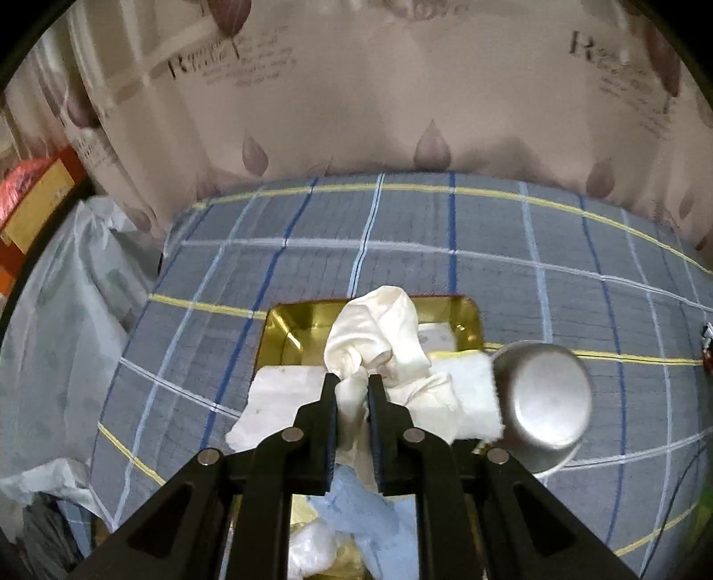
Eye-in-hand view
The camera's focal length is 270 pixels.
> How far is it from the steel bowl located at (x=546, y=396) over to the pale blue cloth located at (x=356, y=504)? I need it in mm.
roughly 151 millimeters
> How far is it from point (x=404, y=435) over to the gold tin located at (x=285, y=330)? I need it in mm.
roughly 190 millimeters
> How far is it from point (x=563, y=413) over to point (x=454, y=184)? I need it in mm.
roughly 310 millimeters
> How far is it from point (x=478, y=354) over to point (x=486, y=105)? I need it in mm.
roughly 304 millimeters
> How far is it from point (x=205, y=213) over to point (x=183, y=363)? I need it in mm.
roughly 291 millimeters
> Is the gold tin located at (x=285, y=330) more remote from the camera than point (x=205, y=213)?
No
